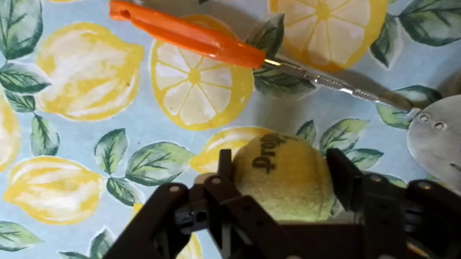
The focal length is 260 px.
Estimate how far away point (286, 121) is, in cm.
19.8
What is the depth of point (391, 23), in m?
0.173
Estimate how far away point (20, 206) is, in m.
0.234
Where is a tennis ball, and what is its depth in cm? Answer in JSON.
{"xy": [284, 180], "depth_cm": 14.2}
